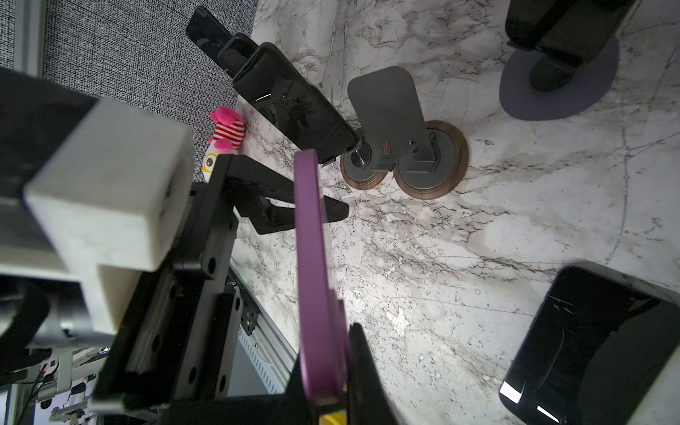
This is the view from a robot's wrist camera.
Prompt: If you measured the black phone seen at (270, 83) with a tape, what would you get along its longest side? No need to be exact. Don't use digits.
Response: One hundred forty-five millimetres.

